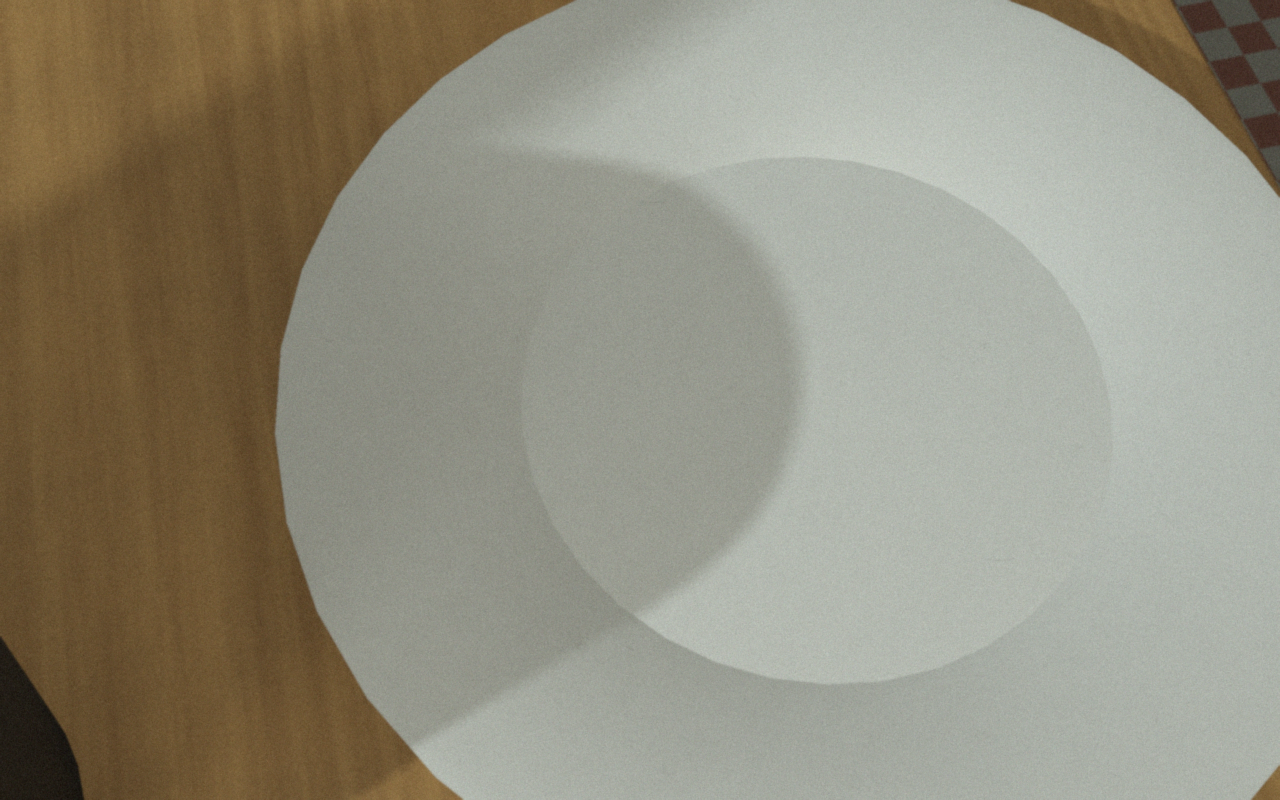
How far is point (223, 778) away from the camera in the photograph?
0.200 metres

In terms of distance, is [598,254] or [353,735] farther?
[598,254]

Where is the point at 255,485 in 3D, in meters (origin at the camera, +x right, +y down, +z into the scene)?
(-0.063, 0.014, 0.221)

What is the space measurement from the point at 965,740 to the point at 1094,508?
1.86 inches

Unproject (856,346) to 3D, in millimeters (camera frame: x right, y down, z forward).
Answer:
(37, -9, 230)

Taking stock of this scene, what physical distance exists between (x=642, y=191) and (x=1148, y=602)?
0.110 meters

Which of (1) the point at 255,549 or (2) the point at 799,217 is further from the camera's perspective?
(2) the point at 799,217

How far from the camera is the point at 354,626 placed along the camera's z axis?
0.195 metres

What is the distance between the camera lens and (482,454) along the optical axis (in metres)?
0.216

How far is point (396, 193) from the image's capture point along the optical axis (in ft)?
0.760

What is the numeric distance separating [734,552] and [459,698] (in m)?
0.049

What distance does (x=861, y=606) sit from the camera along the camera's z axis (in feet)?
0.684

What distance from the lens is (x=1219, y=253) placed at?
0.229 meters

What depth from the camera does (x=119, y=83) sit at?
0.260 meters

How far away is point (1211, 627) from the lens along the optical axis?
0.200 meters

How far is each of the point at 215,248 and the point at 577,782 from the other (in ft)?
0.391

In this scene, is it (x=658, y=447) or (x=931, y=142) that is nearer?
(x=658, y=447)

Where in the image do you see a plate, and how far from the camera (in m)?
(799, 415), 0.224 m
